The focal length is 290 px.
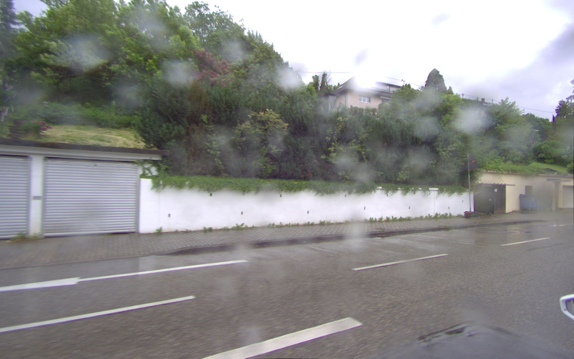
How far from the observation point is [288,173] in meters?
12.2

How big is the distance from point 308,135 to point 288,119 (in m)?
1.24

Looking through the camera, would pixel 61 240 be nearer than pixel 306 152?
Yes

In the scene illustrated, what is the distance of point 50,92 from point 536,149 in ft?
209

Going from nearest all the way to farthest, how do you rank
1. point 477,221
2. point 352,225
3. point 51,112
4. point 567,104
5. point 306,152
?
point 306,152 → point 352,225 → point 477,221 → point 51,112 → point 567,104

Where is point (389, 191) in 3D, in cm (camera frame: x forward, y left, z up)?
(1464, -497, -49)

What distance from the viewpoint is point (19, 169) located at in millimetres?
7918

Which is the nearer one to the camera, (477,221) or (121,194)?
(121,194)

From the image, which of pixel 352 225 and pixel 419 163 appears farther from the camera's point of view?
pixel 419 163

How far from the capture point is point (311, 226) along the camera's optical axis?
1237 cm

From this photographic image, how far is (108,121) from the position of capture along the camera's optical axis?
17395 millimetres

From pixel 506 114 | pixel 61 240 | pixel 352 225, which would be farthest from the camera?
pixel 506 114

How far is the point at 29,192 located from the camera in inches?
315

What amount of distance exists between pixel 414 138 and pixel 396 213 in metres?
4.02

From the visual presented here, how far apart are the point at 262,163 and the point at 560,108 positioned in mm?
90044

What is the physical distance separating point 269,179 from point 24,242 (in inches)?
291

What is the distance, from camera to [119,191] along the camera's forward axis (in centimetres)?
910

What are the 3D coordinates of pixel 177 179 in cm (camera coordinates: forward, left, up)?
(966, 367, 7)

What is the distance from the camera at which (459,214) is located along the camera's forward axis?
16792 millimetres

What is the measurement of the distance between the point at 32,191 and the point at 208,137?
16.7 feet

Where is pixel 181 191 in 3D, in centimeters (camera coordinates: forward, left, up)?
(981, 360, -30)

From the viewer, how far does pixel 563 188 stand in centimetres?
2891

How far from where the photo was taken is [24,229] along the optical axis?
7.96 meters
